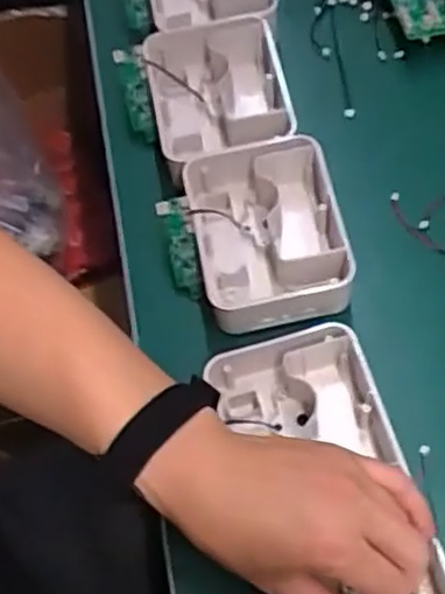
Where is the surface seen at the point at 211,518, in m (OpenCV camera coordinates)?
(-0.006, 0.108, 0.353)

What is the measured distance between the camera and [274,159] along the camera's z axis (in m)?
0.558

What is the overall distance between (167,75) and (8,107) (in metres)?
0.452

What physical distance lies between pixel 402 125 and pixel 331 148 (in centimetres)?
5.7

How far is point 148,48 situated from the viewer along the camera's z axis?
0.611m

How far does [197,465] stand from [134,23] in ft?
1.450

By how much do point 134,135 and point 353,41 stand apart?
198 mm

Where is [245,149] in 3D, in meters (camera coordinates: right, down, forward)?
(0.017, -0.104, 0.555)

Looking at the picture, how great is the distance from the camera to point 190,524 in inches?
14.08

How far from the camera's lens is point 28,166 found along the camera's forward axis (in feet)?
3.344

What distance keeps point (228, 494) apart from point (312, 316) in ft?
0.629

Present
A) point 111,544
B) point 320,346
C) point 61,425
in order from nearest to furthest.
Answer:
point 61,425 < point 320,346 < point 111,544

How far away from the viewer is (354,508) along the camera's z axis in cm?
34.5

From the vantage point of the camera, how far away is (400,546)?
352 millimetres

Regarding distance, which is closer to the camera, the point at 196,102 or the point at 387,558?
the point at 387,558

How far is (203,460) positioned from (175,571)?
0.353ft

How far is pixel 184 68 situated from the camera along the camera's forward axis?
1.999ft

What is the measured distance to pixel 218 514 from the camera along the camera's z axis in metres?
0.351

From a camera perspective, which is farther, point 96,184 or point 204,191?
point 96,184

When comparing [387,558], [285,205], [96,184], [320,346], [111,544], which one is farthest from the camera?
[96,184]

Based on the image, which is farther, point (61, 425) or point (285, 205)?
point (285, 205)

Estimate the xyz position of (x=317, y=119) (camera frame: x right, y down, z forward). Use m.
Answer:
(0.077, -0.140, 0.615)

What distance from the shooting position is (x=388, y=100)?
61.1cm
